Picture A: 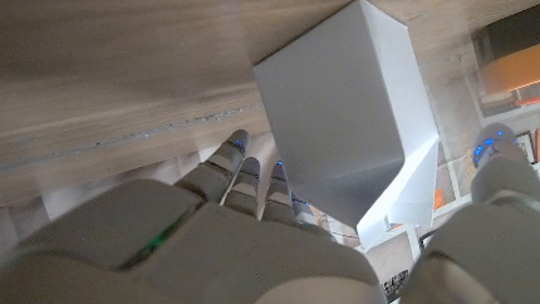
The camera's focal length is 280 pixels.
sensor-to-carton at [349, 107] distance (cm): 14
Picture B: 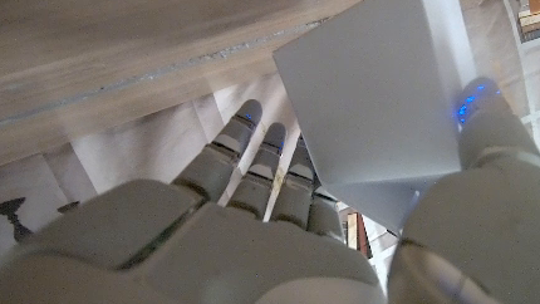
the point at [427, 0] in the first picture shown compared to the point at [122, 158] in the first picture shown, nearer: point at [427, 0] in the first picture shown
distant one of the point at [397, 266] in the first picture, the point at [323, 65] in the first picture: point at [397, 266] in the first picture
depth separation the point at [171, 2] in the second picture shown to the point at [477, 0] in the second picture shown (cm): 40
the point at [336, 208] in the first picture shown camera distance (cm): 15
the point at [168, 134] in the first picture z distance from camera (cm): 31
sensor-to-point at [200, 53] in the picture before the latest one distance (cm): 14
